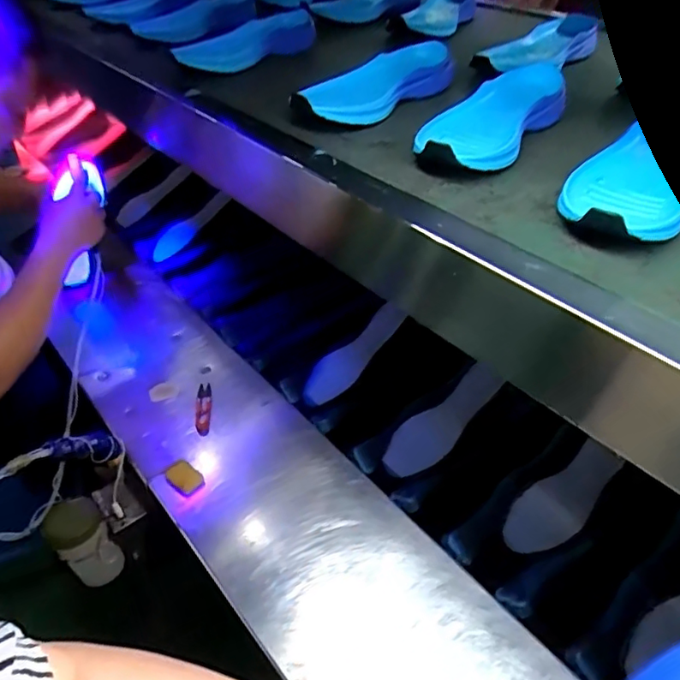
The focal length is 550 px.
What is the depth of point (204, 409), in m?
0.864
